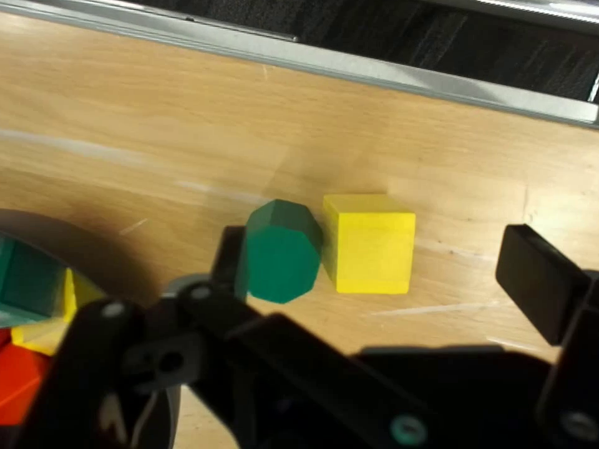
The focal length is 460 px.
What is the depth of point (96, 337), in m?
0.095
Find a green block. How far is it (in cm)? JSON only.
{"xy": [5, 284], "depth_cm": 19.0}
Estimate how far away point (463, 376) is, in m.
0.087
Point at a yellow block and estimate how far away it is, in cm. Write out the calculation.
Location: (369, 223)
Edges: (369, 194), (369, 292)
Size in pixels = 292 − 194 = 98 px
Real size ≈ 4.6 cm
Distance from the camera = focal length × real size / size in pixels = 460 × 4.6 / 98 = 21.6 cm
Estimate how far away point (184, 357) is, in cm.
11.4
